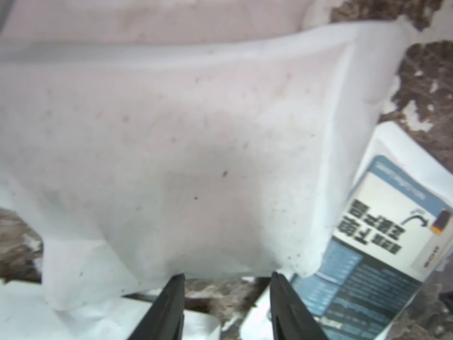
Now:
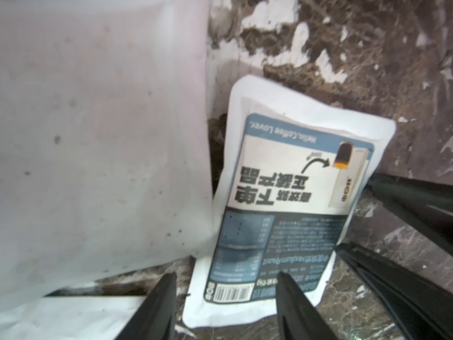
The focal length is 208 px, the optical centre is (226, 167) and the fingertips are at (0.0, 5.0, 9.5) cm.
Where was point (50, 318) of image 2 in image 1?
[129, 319]
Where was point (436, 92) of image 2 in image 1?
out of view
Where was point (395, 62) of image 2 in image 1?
out of view
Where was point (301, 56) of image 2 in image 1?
[389, 105]
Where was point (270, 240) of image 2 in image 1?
[349, 279]
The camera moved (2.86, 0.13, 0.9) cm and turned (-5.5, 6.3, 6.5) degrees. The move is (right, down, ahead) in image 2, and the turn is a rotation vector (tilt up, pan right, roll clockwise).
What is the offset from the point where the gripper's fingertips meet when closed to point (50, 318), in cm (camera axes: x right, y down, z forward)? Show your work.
Same point in image 1: (129, 319)
Lens distortion: small
With the camera's turn undone = (129, 319) rotated by (5.5, -6.3, -6.5) degrees = (124, 308)
Parallax in x = 124 - 50 = 74 px
Pixels from centre = 124 - 226 = -102 px
Depth = (focal length · move right - pixels from centre · move ahead) / parallax = (208 · 2.86 - (-102) · 0.9) / 74 = (594.88 - (-91.8)) / 74 = 686.68 / 74 = 9.3 cm
Right of the camera ≈ -7.9 cm
Down from the camera ≈ 6.3 cm
From the fingertips = (right, down, depth) - fingertips = (-7.9, 6.3, 9.3) - (0.0, 5.0, 9.5) = (-7.9, 1.3, -0.2) cm
Would the fingertips close on that exact spot? no
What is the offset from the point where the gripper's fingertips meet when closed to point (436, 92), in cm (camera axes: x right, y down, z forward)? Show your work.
Same point in image 1: out of view, so can't triangulate
Depth ≈ 12.5 cm
Right of the camera ≈ 12.7 cm
Down from the camera ≈ -4.2 cm
From the fingertips = (right, down, depth) - fingertips = (12.7, -4.2, 12.5) - (0.0, 5.0, 9.5) = (12.7, -9.2, 3.0) cm
Would the fingertips close on that exact spot? no
